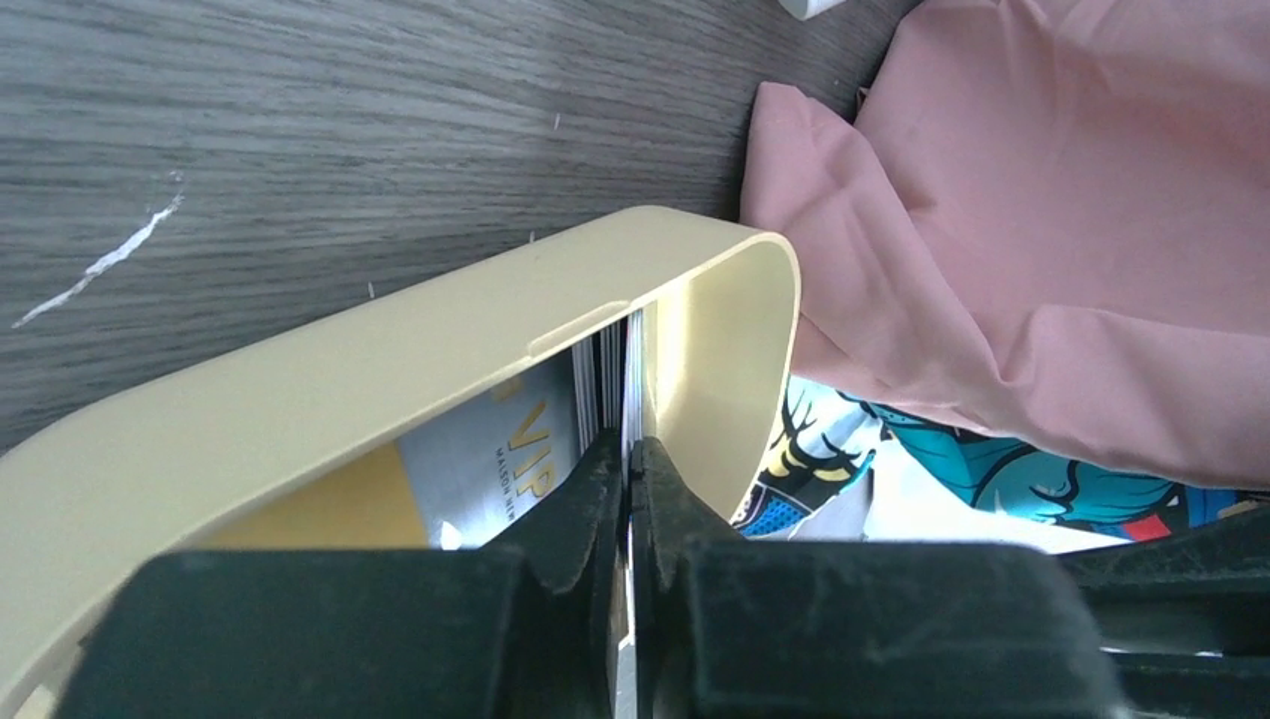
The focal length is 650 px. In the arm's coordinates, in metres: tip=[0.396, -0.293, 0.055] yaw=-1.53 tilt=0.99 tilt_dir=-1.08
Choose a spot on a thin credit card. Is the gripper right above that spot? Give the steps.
Thin credit card: at (628, 375)
Where the gripper would land: (623, 441)
Offset right in the picture ≈ 0.003 m
Offset up in the picture ≈ 0.017 m
Picture right, in the arm's axes = (cos(yaw), sin(yaw)) = (cos(-1.53), sin(-1.53)) = (0.041, -0.999)
Picture up, in the arm's axes = (-sin(yaw), cos(yaw)) = (0.999, 0.041)
Move = offset right · picture right + offset up · picture up = 0.003 · (0.041, -0.999) + 0.017 · (0.999, 0.041) = (0.017, -0.002) m
Target = tip + move = (0.396, -0.293) + (0.017, -0.002) = (0.413, -0.295) m
Length of the move = √(0.017² + (-0.002)²) = 0.017 m
Lined up (within 0.02 m)? 0.017 < 0.02, so yes
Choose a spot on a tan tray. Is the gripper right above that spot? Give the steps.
Tan tray: at (300, 375)
Where the gripper would land: (623, 441)
Offset right in the picture ≈ -0.060 m
Offset up in the picture ≈ 0.041 m
Picture right, in the arm's axes = (cos(yaw), sin(yaw)) = (cos(-1.53), sin(-1.53)) = (0.041, -0.999)
Picture up, in the arm's axes = (-sin(yaw), cos(yaw)) = (0.999, 0.041)
Move = offset right · picture right + offset up · picture up = -0.060 · (0.041, -0.999) + 0.041 · (0.999, 0.041) = (0.038, 0.062) m
Target = tip + move = (0.396, -0.293) + (0.038, 0.062) = (0.434, -0.231) m
Length of the move = √(0.038² + 0.062²) = 0.073 m
Lined up (within 0.02 m)? 0.073 ≥ 0.02, so no
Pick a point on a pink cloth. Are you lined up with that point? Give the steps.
Pink cloth: at (1050, 223)
Where the gripper would land: (623, 441)
Offset right in the picture ≈ 0.169 m
Offset up in the picture ≈ 0.022 m
Picture right, in the arm's axes = (cos(yaw), sin(yaw)) = (cos(-1.53), sin(-1.53)) = (0.041, -0.999)
Picture up, in the arm's axes = (-sin(yaw), cos(yaw)) = (0.999, 0.041)
Move = offset right · picture right + offset up · picture up = 0.169 · (0.041, -0.999) + 0.022 · (0.999, 0.041) = (0.029, -0.168) m
Target = tip + move = (0.396, -0.293) + (0.029, -0.168) = (0.425, -0.461) m
Length of the move = √(0.029² + (-0.168)²) = 0.170 m
Lined up (within 0.02 m)? 0.170 ≥ 0.02, so no
